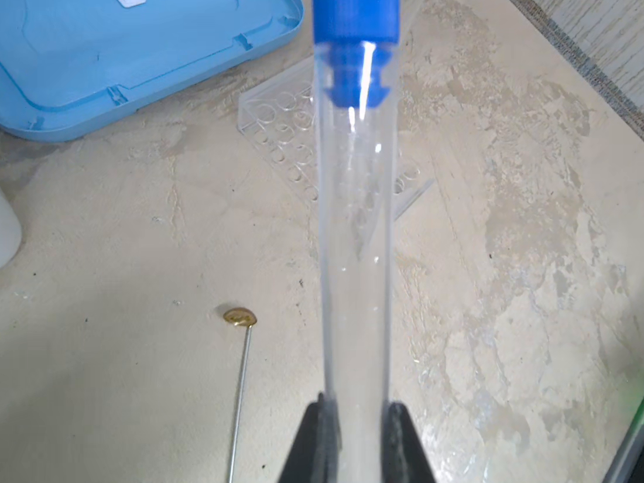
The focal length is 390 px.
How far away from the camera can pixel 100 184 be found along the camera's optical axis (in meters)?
0.27

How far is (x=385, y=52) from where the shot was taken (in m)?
0.06

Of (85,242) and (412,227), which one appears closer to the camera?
(85,242)

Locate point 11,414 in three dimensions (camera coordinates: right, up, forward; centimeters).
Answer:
(-15.2, -7.9, 22.1)

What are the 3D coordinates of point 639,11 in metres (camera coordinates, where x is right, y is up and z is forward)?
(0.362, 0.245, 0.391)

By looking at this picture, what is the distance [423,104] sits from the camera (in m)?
0.35

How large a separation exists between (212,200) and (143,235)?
4.6 centimetres

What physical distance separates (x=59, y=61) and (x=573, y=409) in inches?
17.02

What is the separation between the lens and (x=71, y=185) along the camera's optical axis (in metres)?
0.26

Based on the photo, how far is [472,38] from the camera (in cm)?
40.3

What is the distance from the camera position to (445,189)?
1.064ft

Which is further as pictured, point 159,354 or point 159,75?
point 159,75

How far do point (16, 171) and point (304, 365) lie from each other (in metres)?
0.21

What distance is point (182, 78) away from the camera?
0.29 m

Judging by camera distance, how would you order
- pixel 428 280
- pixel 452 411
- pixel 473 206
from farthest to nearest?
pixel 473 206, pixel 428 280, pixel 452 411

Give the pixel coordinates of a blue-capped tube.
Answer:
(356, 227)

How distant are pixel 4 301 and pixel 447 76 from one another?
376 millimetres

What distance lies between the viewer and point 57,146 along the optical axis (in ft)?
0.89
